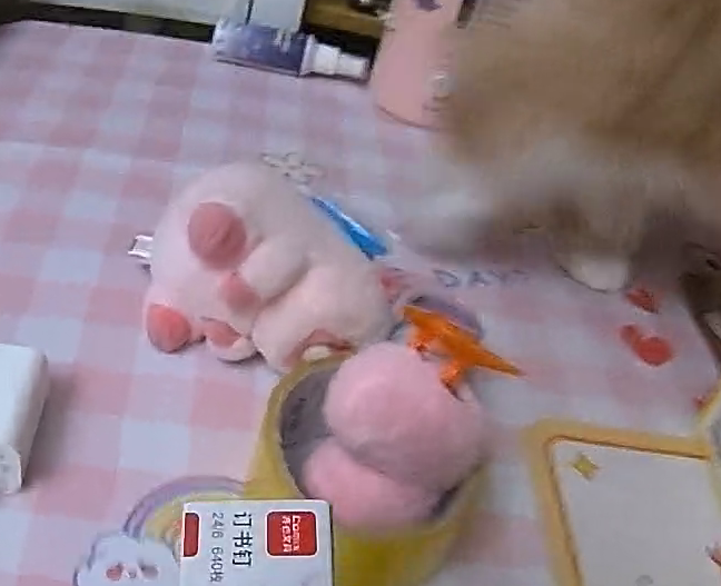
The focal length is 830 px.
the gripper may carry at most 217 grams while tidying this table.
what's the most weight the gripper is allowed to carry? it can carry up to 217 grams.
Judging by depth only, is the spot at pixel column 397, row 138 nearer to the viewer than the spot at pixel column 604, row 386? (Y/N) N.
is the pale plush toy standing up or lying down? it's lying down on the table.
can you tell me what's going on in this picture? a slightly blurry view of a table with a pink and white checkered cover, holding a plush toy, a yellow roll with fluffy pink balls in it, a small staples box and other bits, with something furry and tan at the top right.
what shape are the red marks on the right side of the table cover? heart-shaped
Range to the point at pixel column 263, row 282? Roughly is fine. 329mm.
